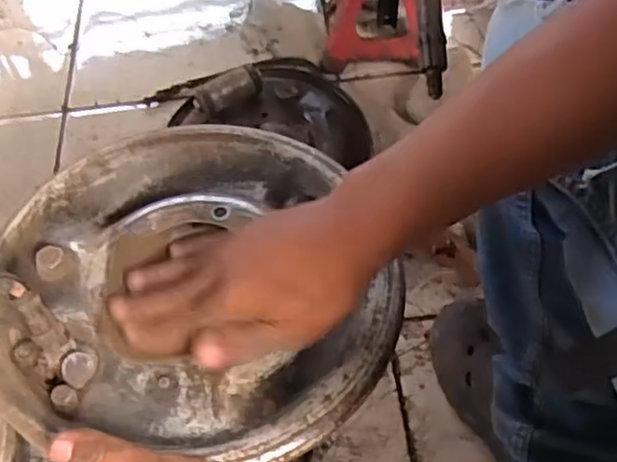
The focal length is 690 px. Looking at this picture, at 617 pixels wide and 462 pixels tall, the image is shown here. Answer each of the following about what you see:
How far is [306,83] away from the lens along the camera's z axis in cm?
94.6

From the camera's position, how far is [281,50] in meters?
1.070

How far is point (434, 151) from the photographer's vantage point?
36.8 centimetres

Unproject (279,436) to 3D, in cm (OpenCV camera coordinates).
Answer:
(-1.6, 11.4, 37.6)

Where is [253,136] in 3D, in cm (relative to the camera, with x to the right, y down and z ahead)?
(-4.2, -7.2, 52.5)

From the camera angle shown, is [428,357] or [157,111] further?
[157,111]

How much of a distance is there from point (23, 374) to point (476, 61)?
838mm

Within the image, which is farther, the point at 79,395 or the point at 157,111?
the point at 157,111

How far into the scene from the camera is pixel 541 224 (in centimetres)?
50.3

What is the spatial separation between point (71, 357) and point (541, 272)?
0.342 m

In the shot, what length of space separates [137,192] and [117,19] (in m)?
0.703

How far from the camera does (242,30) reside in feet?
3.629

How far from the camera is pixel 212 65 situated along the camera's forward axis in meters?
1.069

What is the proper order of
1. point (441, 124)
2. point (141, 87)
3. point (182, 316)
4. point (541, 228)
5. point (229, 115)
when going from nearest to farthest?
point (441, 124), point (182, 316), point (541, 228), point (229, 115), point (141, 87)

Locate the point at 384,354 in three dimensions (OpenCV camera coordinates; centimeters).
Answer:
(4.6, 7.4, 41.2)

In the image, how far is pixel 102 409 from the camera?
395 millimetres

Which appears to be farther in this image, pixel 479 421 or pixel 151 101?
pixel 151 101

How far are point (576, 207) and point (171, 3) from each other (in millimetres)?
899

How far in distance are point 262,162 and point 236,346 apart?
7.07 inches

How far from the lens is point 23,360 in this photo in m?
0.404

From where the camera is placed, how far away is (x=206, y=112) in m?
0.919

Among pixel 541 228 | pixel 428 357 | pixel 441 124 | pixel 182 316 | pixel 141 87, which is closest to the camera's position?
pixel 441 124

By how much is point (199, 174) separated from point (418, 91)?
0.505m
